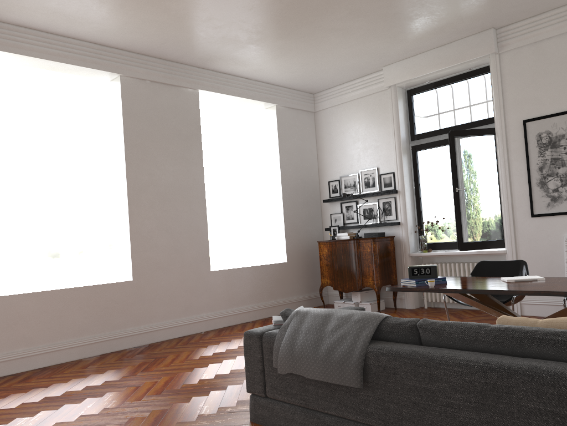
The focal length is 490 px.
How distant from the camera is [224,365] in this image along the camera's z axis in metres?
5.17

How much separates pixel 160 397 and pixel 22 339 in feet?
7.70

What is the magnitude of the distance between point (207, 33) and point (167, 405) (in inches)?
179

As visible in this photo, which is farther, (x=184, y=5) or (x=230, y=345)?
(x=230, y=345)

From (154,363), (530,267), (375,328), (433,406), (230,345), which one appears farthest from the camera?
(530,267)

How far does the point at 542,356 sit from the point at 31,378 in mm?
5007

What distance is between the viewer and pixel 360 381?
275 centimetres

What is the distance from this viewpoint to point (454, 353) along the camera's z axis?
247 cm

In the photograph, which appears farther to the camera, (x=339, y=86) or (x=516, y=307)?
(x=339, y=86)

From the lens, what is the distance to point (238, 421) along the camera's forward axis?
3.54 metres

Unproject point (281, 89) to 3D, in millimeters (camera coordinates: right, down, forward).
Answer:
(-44, -2394, 8740)

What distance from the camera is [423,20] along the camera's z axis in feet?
21.0

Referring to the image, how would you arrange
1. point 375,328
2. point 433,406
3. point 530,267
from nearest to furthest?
point 433,406 < point 375,328 < point 530,267

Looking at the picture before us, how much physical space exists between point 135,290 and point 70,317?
91cm

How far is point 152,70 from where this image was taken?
696 cm

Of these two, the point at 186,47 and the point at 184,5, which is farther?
the point at 186,47

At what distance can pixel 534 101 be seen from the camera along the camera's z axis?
659 centimetres

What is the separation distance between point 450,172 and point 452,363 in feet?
19.1

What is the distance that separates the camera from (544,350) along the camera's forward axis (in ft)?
7.41

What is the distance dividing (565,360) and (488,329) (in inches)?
14.1

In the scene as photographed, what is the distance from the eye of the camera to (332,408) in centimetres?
297

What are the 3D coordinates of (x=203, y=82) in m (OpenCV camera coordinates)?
(-1.23, -2.17, 7.56)

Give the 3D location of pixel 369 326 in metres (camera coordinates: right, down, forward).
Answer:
(0.51, 0.61, 2.90)
